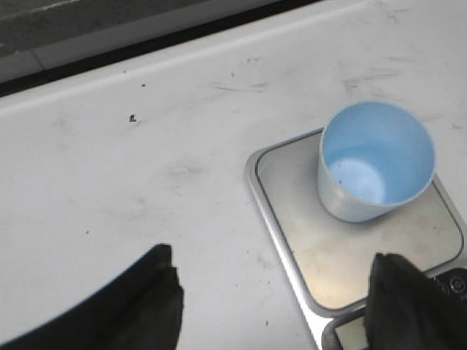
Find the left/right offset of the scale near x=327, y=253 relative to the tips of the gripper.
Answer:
Right by 3.6 centimeters
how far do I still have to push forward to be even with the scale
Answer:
22.9 centimeters
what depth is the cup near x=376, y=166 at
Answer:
38.0 centimeters
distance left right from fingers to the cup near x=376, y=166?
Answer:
Right by 7.5 centimeters
